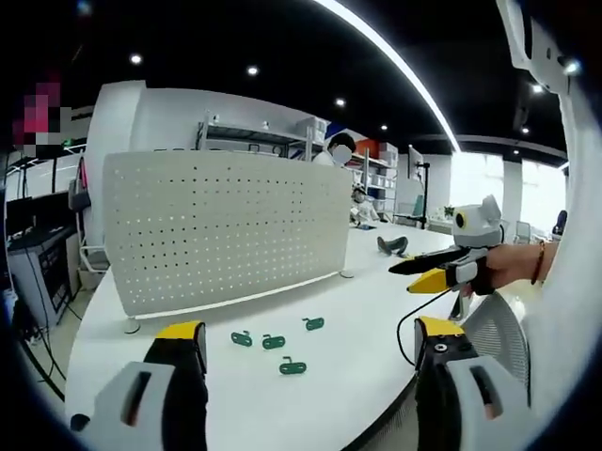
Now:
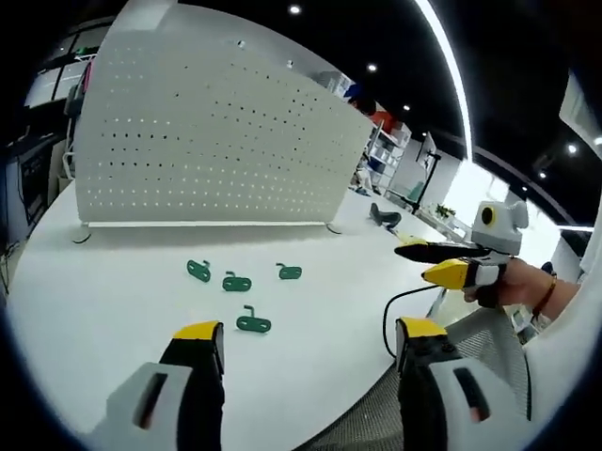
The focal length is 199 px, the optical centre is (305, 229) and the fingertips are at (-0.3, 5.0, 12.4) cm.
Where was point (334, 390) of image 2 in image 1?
[365, 404]
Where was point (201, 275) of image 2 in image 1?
[244, 342]
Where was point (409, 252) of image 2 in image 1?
[402, 269]
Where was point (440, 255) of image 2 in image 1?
[430, 264]
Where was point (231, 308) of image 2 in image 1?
[273, 361]
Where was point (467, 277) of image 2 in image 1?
[447, 281]
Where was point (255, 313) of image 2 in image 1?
[292, 360]
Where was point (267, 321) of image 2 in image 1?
[302, 364]
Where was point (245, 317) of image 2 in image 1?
[285, 364]
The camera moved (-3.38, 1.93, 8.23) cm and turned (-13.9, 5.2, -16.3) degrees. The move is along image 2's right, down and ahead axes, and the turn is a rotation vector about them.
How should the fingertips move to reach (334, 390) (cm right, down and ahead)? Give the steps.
Match in image 1: (365, 404)
Lens distortion: too large to triangulate
Depth by eye ≈ 18.1 cm
Right of the camera ≈ 3.4 cm
Down from the camera ≈ 19.4 cm
From the fingertips = (right, down, depth) - fingertips = (3.4, 19.4, 18.1) - (-0.3, 5.0, 12.4) = (3.7, 14.4, 5.7) cm
Is that point where the fingertips would close? no
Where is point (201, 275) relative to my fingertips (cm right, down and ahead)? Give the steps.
Match in image 1: (244, 342)
Lens distortion: too large to triangulate
Depth by eye ≈ 26.4 cm
Right of the camera ≈ -15.6 cm
Down from the camera ≈ 6.9 cm
From the fingertips = (right, down, depth) - fingertips = (-15.6, 6.9, 26.4) - (-0.3, 5.0, 12.4) = (-15.3, 1.9, 14.0) cm
Is that point where the fingertips would close? no
